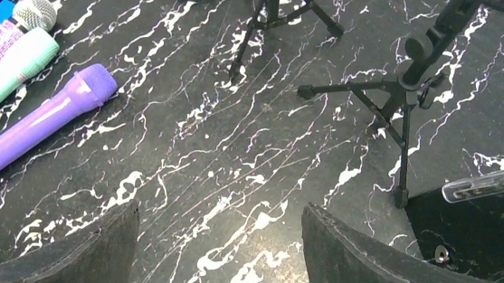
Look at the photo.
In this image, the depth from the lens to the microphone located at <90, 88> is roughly 0.422 m.
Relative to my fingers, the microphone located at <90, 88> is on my left.
